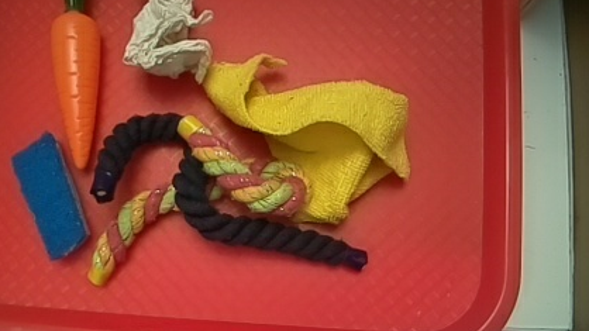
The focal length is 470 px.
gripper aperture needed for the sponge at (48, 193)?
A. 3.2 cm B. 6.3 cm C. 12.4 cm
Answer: A
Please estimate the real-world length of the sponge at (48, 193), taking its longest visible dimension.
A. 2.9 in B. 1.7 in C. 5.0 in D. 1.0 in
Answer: A
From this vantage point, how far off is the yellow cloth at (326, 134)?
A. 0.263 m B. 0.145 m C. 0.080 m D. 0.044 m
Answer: A
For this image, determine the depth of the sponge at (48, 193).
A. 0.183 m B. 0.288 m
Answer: B
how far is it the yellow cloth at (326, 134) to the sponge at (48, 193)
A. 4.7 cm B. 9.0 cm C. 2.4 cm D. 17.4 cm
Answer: D
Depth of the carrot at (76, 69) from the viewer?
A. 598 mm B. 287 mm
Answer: B
